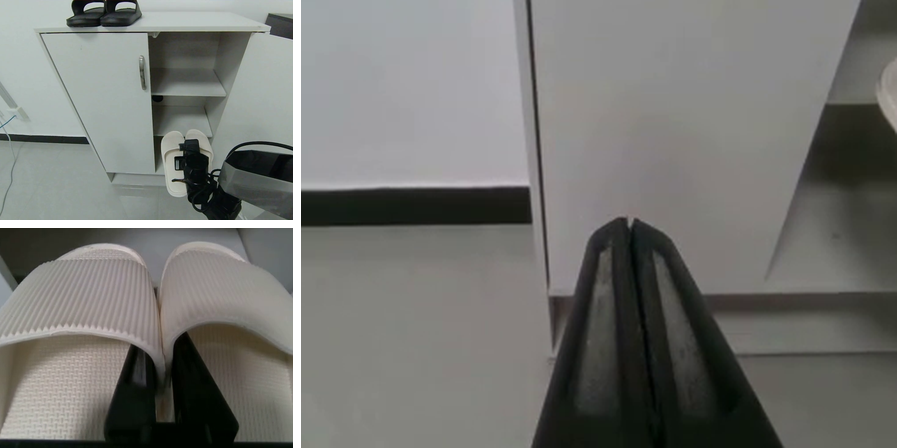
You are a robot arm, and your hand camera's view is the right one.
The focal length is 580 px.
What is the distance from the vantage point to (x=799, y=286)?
1.990ft

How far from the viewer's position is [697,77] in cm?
43.1

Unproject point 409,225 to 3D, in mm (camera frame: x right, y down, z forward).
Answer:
(-272, 3, 811)

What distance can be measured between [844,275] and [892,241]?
8.0 cm

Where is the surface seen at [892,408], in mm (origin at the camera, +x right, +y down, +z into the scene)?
(339, 213, 661)

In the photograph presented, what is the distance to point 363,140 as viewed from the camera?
0.732 m

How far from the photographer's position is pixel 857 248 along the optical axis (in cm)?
64.4

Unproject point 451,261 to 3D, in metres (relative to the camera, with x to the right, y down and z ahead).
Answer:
(-0.202, 0.051, 0.775)

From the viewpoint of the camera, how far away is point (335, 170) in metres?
0.758

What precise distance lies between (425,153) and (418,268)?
15.3cm

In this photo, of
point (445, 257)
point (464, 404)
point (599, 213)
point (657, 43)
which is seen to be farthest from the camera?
point (445, 257)

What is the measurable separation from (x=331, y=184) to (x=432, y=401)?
13.11 inches

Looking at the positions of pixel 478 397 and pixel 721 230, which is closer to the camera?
pixel 721 230

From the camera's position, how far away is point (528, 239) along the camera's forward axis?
2.646 ft

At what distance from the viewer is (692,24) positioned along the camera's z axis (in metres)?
0.405

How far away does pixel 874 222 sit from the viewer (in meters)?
0.669

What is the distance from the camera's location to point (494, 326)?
0.712 metres

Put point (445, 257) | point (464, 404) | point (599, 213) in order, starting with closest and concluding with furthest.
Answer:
point (599, 213), point (464, 404), point (445, 257)

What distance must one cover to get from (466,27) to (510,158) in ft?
0.579

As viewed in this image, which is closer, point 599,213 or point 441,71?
point 599,213

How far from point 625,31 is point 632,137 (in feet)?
0.287

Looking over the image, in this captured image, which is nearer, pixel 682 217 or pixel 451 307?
pixel 682 217

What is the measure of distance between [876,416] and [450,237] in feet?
1.918
